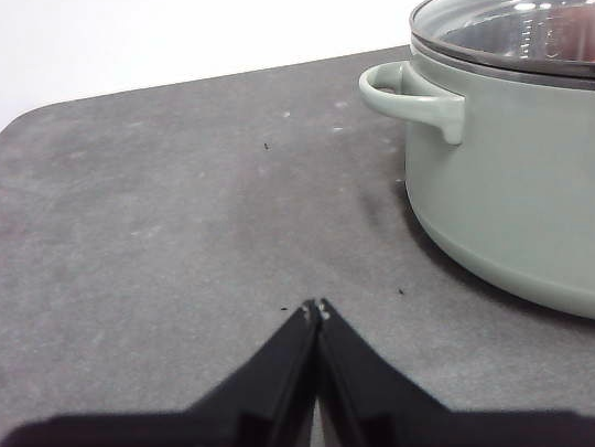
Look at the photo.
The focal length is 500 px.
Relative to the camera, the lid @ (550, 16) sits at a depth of thirty-five centimetres.
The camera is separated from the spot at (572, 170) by twenty-one centimetres.
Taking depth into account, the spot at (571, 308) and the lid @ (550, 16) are twenty-two centimetres apart.
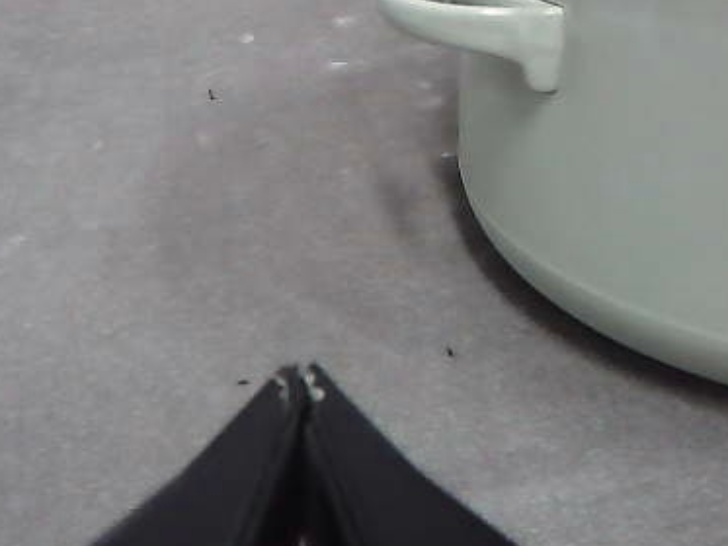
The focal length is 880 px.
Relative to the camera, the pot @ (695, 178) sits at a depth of twenty-three centimetres.
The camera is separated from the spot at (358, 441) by eleven centimetres.
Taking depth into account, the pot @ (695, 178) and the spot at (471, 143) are ten centimetres apart.
